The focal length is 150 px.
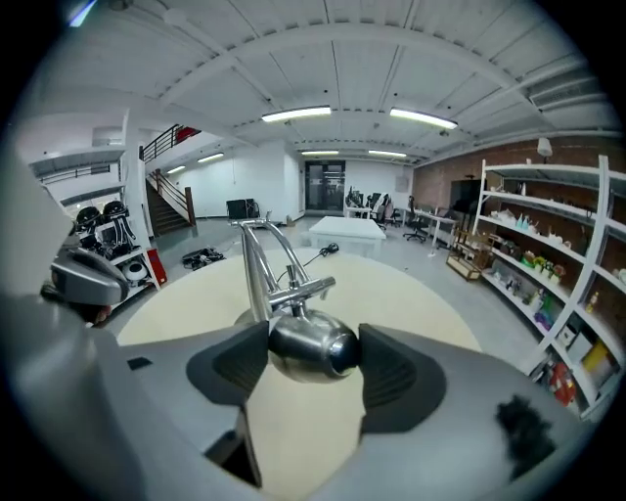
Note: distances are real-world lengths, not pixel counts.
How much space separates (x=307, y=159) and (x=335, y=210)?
2.12 m

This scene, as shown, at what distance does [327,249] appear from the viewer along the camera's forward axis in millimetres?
710

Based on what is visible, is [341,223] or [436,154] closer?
[341,223]

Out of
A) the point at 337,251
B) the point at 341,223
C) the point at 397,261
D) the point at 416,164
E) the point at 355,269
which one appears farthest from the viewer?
the point at 416,164

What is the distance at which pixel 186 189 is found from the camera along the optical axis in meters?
3.52

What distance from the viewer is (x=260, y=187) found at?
4.34 m

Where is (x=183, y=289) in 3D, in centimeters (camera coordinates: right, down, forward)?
(-46.3, 13.4, 40.7)

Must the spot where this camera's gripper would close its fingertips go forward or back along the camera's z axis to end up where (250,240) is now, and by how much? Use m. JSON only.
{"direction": "forward", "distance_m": 0.097}

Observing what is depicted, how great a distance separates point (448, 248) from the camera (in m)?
2.99

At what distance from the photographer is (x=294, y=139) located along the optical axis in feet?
12.95

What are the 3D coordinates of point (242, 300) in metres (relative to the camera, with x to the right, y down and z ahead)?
(-0.213, 0.146, 0.393)

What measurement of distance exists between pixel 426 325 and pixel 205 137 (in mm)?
5343

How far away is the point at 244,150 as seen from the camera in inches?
154.14

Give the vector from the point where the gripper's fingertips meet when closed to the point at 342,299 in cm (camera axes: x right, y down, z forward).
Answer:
(9.0, 9.2, 31.5)

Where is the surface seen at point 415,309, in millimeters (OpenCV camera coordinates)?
(293, 172, 366)

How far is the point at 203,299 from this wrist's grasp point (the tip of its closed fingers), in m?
0.44

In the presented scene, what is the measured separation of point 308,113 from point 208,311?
296.2 cm

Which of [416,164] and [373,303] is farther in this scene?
[416,164]

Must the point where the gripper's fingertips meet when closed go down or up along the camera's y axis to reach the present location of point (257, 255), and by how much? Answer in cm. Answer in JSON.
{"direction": "up", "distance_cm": 4.6}

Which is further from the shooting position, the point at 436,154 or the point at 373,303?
the point at 436,154

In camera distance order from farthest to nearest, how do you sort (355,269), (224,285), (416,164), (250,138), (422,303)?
(416,164), (250,138), (355,269), (224,285), (422,303)

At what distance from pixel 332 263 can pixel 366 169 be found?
5438 millimetres

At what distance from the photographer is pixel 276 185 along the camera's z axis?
169.23 inches

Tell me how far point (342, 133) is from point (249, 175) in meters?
3.12

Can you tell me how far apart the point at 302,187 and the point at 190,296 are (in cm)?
539.1

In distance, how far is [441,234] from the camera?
136.40 inches

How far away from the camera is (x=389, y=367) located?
63 mm
